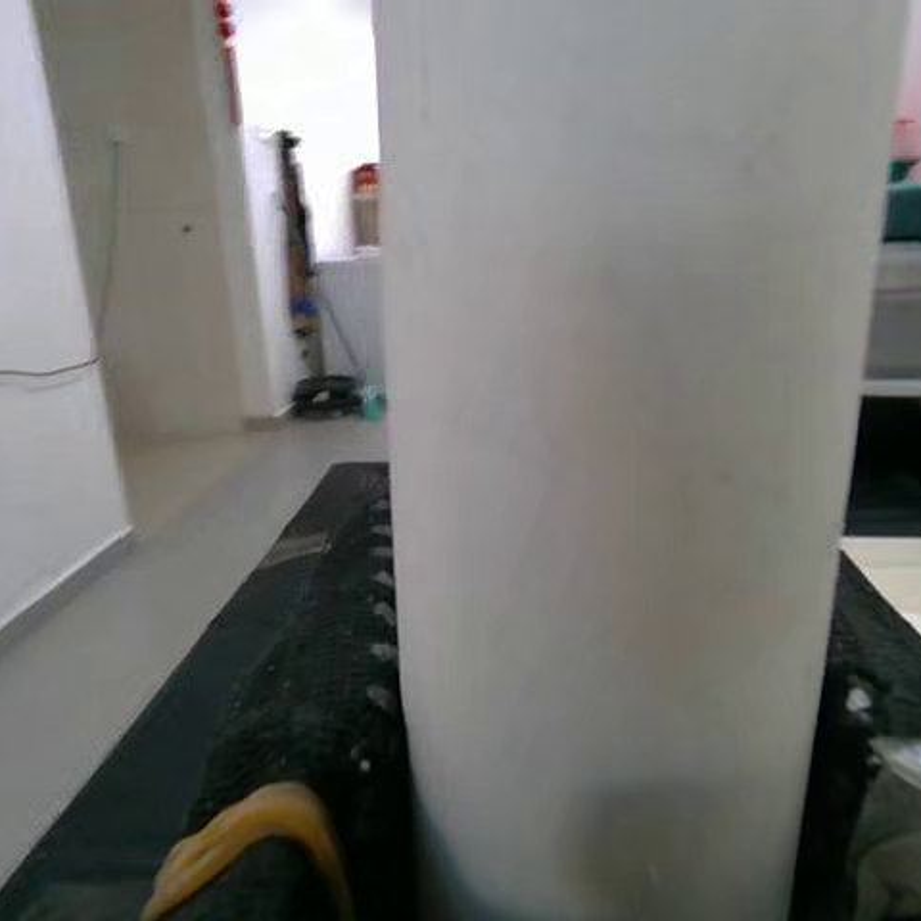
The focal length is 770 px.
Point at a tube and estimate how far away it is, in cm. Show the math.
Position in the image: (634, 442)
Opposite edges: (390, 460), (850, 460)
Apparent span = 850 - 390 = 460 px
Actual span ≈ 3.6 cm
Depth = focal length · actual span / apparent span = 770 · 3.6 / 460 = 6.0 cm
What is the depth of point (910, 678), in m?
0.061
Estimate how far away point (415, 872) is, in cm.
6.2
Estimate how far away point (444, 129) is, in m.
0.056
